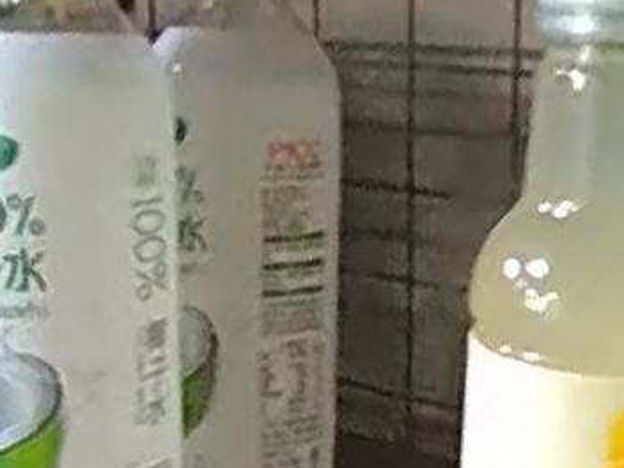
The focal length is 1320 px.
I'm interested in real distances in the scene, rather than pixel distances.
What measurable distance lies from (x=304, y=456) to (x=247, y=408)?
31 millimetres

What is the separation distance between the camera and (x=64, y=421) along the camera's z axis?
383mm

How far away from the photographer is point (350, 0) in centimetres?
63.0

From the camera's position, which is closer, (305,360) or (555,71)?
(555,71)

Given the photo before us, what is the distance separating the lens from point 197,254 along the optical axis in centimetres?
43.1

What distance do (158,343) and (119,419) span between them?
0.026m

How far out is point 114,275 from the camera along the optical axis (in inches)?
15.21

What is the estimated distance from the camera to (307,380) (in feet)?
1.480

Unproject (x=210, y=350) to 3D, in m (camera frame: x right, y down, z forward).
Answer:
(-0.033, 0.038, 0.434)

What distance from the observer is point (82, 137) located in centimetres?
38.6

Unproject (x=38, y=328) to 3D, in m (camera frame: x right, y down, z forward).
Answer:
(-0.078, 0.027, 0.381)

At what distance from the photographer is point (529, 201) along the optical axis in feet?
1.025

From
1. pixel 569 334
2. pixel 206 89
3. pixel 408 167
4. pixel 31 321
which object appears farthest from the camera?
pixel 408 167

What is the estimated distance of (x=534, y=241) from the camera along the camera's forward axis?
0.311 meters

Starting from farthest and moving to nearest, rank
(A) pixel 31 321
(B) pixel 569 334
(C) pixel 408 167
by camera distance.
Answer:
(C) pixel 408 167
(A) pixel 31 321
(B) pixel 569 334

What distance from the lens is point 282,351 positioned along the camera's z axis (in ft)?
1.439

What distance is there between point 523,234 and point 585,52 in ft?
0.150

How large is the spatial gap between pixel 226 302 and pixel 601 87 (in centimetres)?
17.5

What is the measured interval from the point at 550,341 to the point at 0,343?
0.163 metres

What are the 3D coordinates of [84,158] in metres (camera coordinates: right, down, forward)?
(-0.065, -0.022, 0.384)

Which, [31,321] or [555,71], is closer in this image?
[555,71]

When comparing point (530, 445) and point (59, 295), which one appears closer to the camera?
point (530, 445)

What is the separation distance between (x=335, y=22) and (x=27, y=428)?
0.992ft
